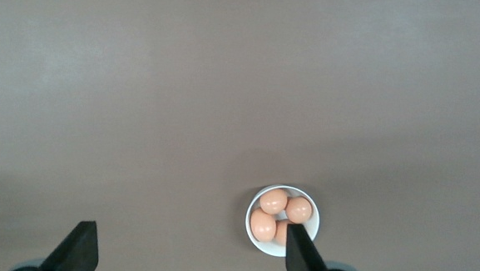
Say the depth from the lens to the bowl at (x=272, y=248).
approximately 52.1 centimetres
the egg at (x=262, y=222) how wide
approximately 4.0 centimetres
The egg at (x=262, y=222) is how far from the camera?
approximately 51.6 centimetres
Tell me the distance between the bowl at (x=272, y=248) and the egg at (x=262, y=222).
approximately 4.9 centimetres
